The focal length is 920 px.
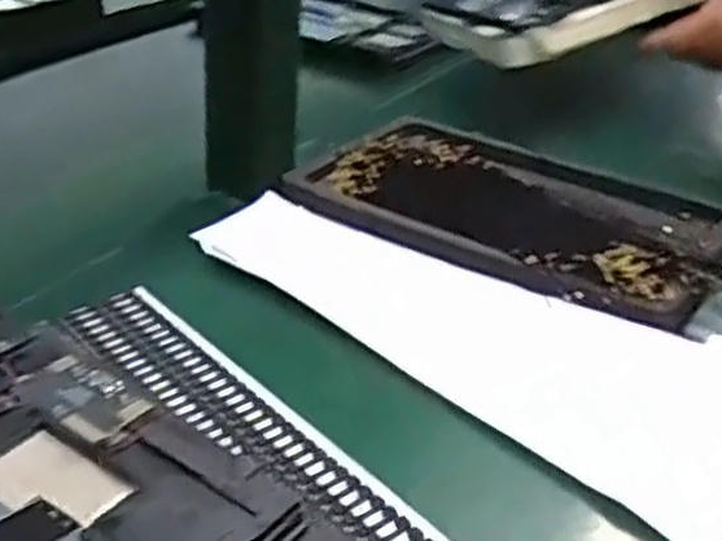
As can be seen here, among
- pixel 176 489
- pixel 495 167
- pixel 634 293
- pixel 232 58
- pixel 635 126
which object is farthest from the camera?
pixel 635 126

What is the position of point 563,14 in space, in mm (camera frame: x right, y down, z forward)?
(154, -195, 705)

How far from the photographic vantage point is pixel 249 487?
0.23 m

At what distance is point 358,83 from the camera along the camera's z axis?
879 mm

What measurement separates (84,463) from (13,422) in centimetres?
2.7

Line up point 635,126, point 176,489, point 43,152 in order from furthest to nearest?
point 43,152
point 635,126
point 176,489

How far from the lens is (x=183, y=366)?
42.5 centimetres

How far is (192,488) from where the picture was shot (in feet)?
0.76

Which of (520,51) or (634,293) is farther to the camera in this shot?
(520,51)

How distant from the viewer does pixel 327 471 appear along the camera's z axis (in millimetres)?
370

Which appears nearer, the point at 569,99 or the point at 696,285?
the point at 696,285

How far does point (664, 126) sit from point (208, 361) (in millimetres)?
494

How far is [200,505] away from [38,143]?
75.2 centimetres

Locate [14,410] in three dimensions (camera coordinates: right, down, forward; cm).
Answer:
(-9.5, 3.9, 25.2)

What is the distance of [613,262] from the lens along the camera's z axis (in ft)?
1.65

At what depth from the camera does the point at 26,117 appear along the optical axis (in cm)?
88.9

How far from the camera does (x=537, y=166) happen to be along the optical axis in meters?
0.62

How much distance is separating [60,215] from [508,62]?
1.590ft

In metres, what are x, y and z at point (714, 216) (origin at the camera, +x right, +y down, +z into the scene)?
(0.216, -0.033, 0.569)

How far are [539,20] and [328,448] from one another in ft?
1.42

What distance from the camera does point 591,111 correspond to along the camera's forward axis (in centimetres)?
81.5

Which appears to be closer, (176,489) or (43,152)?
(176,489)

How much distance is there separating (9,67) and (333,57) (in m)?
0.32
